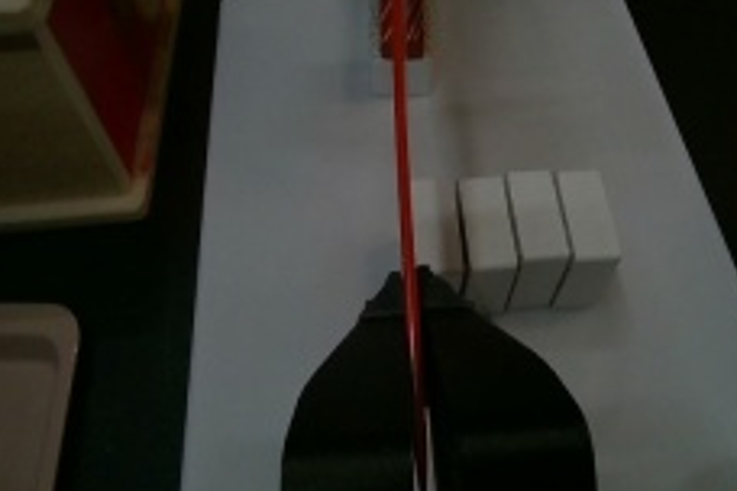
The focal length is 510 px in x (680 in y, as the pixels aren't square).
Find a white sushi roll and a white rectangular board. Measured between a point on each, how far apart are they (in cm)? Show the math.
White sushi roll: at (528, 240), depth ≈ 21.6 cm
White rectangular board: at (305, 195), depth ≈ 27.3 cm
Gap in the image plane ≈ 10.6 cm
Depth gap = 27.3 - 21.6 = 5.7 cm
Distance = √(gap in the image plane² + depth gap²) = √(10.6² + 5.7²) = 12.0 cm
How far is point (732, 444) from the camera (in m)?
0.222
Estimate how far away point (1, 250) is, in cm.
26.0
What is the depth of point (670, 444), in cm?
22.2
